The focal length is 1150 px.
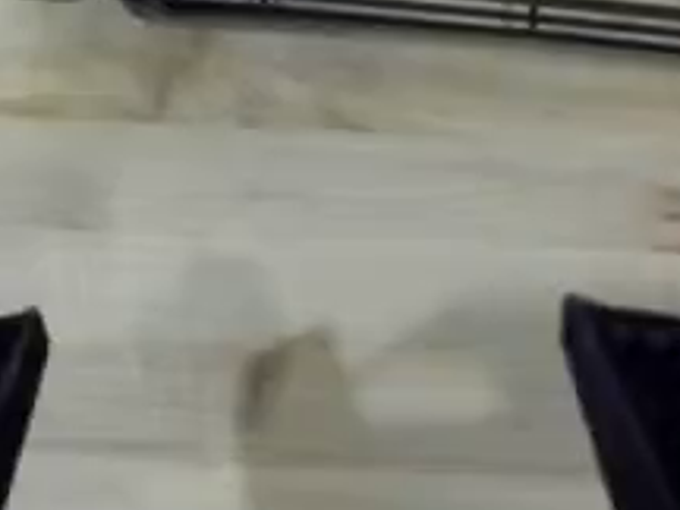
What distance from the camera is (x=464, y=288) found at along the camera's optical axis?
0.470m

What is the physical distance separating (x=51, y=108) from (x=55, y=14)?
4.2 centimetres

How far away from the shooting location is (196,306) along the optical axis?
1.539 ft

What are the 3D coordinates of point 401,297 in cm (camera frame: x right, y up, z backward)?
(2.4, -1.7, -47.0)

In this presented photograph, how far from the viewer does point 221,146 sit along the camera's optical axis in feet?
1.569

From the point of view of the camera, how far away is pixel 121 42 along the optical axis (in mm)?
484

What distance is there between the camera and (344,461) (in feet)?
1.513

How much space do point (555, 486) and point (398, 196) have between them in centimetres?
13.1

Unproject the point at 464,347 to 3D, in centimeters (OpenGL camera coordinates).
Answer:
(4.9, -3.7, -46.7)

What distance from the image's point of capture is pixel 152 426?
1.518ft

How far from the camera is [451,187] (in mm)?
476

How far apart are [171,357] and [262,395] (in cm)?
4.0

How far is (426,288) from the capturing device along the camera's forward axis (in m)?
0.470

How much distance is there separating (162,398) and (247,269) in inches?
2.46

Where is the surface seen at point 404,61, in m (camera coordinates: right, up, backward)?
(0.027, 0.081, -0.483)

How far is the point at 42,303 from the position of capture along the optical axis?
0.470 m

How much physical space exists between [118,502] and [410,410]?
12.2 cm

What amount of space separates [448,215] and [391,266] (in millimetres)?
31
